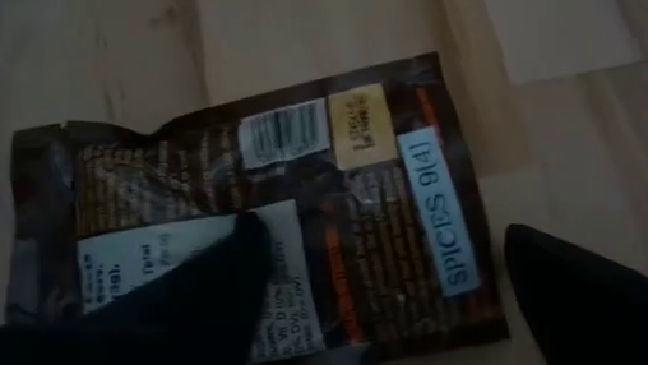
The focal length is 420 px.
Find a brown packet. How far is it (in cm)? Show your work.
Pixel: (333, 153)
Opposite edges: (10, 283), (478, 194)
Size in the image = √((478 − 10)² + (283 − 194)²) = 476 px
True size ≈ 12.6 cm
Depth = focal length × true size ÷ size in the image = 420 × 12.6 ÷ 476 = 11.1 cm
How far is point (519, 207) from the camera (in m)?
0.12
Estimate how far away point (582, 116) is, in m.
0.12
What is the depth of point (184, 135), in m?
0.12
